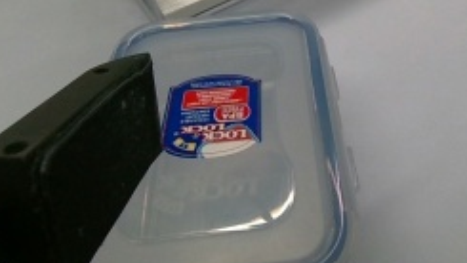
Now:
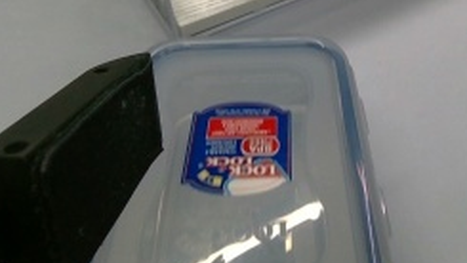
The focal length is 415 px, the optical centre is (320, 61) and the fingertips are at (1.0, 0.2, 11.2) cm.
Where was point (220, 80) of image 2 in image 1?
[195, 57]
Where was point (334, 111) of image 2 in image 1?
[304, 79]
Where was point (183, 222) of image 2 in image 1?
[160, 184]
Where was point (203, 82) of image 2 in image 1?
[179, 60]
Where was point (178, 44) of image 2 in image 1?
[156, 27]
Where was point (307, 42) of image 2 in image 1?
[279, 17]
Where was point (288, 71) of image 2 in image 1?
[261, 44]
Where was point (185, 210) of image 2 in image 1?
[161, 173]
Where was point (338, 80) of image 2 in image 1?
[308, 50]
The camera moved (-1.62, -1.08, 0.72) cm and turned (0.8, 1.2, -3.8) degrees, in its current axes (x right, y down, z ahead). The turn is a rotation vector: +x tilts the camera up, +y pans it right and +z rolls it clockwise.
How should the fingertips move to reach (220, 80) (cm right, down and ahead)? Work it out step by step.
Same point in image 1: (195, 57)
Lens distortion: small
With the camera's turn undone = (195, 57) rotated by (-0.8, -1.2, 3.8) degrees = (186, 54)
Disparity in x = 186 - 220 = -34 px
Pixels from centre = 186 - 320 = -134 px
Depth = (focal length * move right - pixels from centre * move ahead) / disparity = (415 * (-1.62) - (-134) * 0.72) / (-34) = (-672.3 - (-96.48)) / (-34) = -575.82 / (-34) = 16.9 cm
Right of the camera = (x - centre x) * depth / focal length = (220 - 320) * 16.9 / 415 = -4.1 cm
Down from the camera = (y - centre y) * depth / focal length = (80 - 61) * 16.9 / 415 = 0.8 cm
Offset = (right, down, depth) - fingertips = (-4.1, 0.8, 16.9) - (1.0, 0.2, 11.2) = (-5.1, 0.6, 5.7) cm
Between the fingers? no
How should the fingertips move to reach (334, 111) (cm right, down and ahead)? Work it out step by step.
Same point in image 1: (304, 79)
Lens distortion: small
With the camera's turn undone = (304, 79) rotated by (-0.8, -1.2, 3.8) degrees = (294, 83)
Disparity in x = 294 - 334 = -40 px
Pixels from centre = 294 - 320 = -26 px
Depth = (focal length * move right - pixels from centre * move ahead) / disparity = (415 * (-1.62) - (-26) * 0.72) / (-40) = (-672.3 - (-18.72)) / (-40) = -653.58 / (-40) = 16.3 cm
Right of the camera = (x - centre x) * depth / focal length = (334 - 320) * 16.3 / 415 = 0.5 cm
Down from the camera = (y - centre y) * depth / focal length = (111 - 61) * 16.3 / 415 = 2.0 cm
Offset = (right, down, depth) - fingertips = (0.5, 2.0, 16.3) - (1.0, 0.2, 11.2) = (-0.5, 1.8, 5.1) cm
Between the fingers? no
